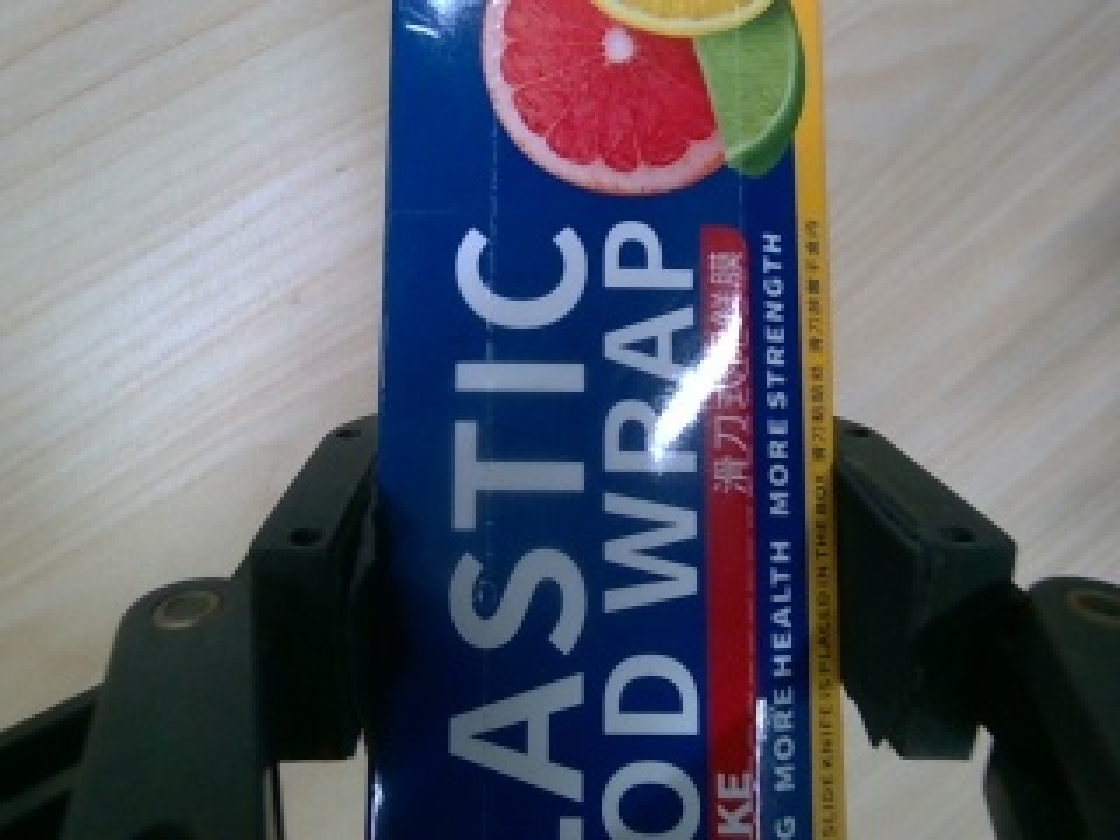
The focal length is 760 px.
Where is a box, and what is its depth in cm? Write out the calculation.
Position in the image: (607, 705)
Edges: (383, 420), (827, 420)
Span in the image = 827 − 383 = 444 px
Real span ≈ 5.1 cm
Distance = focal length × real span ÷ span in the image = 760 × 5.1 ÷ 444 = 8.7 cm
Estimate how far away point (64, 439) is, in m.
0.191
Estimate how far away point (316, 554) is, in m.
0.070
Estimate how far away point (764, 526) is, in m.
0.086
